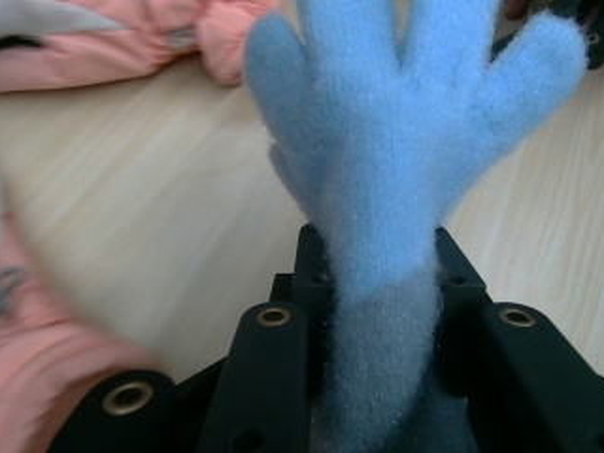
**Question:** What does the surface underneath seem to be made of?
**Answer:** Wood or wood-look laminate

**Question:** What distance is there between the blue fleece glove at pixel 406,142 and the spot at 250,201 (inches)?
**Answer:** 4.9

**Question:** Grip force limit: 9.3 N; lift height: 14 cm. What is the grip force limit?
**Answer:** The grip force limit is 9.3 N.

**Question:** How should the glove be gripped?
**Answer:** Pinch it gently but firmly, since it is soft and can stretch or slip.

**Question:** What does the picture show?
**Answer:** A black gripper holds a light blue glove above a pale wood-grain surface, with pink items to the left.

